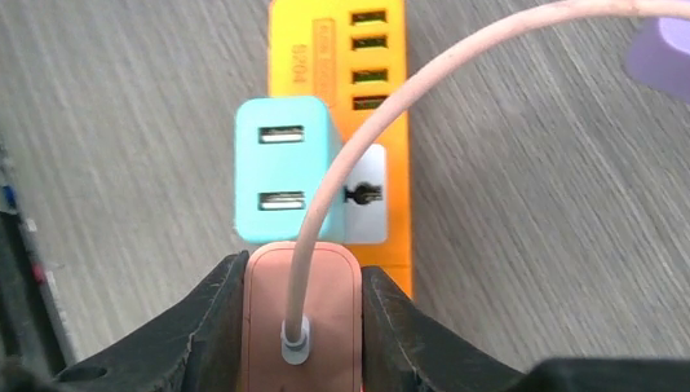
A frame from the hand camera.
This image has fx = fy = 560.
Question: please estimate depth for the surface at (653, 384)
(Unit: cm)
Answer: Around 3.5 cm.

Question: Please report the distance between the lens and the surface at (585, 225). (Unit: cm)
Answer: Around 20.8 cm.

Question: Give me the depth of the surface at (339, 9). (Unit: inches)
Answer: Close to 7.9 in.

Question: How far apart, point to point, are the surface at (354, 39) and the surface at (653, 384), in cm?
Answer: About 17.9 cm, straight-line.

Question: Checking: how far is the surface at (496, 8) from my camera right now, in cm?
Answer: Looks like 22.6 cm.

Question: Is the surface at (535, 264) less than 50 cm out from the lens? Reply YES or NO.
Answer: YES

